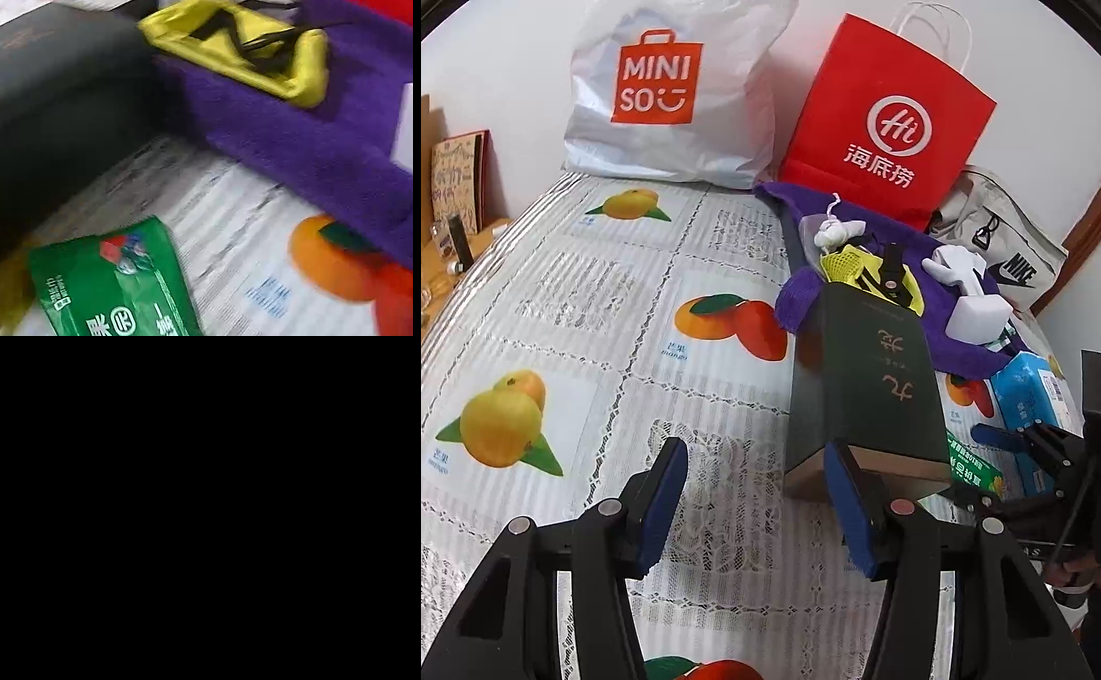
* **distance camera to the yellow pouch near 244,44:** 0.202 m
* **farthest of the spot at 37,300 and the purple towel near 330,112:** The purple towel near 330,112
* **the yellow pouch near 244,44 to the purple towel near 330,112 dist:** 0.063 m
* **the spot at 194,169 camera range:** 0.163 m
* **the spot at 120,310 depth from viewpoint:** 0.112 m
* **the spot at 370,14 or the spot at 226,191 farther away:** The spot at 370,14
* **Distance (the spot at 226,191, the spot at 217,193):** 0.004 m
* **the spot at 217,193 camera depth:** 0.155 m
